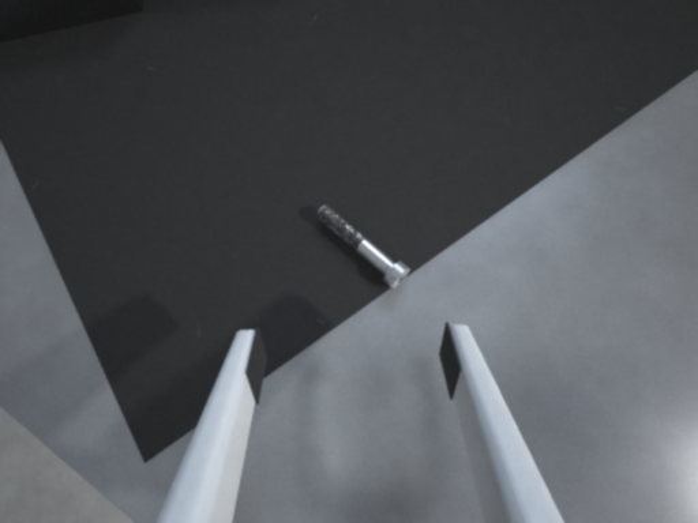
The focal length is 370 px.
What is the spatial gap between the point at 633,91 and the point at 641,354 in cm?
14.1

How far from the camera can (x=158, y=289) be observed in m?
0.19

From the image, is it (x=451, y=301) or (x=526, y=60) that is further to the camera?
(x=526, y=60)

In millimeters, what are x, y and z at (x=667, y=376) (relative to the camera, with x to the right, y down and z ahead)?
(137, 50, 160)

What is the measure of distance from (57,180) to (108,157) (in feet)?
0.10

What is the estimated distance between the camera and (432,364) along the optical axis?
6.65 inches

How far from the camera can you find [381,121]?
20.9cm

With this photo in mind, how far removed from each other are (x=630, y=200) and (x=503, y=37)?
0.12 m

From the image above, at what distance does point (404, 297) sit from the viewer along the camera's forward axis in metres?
0.18

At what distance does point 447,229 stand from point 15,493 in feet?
3.35

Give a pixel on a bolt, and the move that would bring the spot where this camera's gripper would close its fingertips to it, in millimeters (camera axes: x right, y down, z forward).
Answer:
(364, 247), offset (6, -34, 49)

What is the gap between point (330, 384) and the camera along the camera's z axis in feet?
0.56

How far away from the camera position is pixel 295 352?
0.17 meters

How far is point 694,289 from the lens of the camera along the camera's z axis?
0.17 metres

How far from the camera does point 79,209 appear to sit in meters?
0.21

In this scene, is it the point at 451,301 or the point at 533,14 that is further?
the point at 533,14

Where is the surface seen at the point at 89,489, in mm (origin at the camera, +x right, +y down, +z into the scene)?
(-512, 450, 731)

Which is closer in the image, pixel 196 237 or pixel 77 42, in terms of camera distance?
pixel 196 237
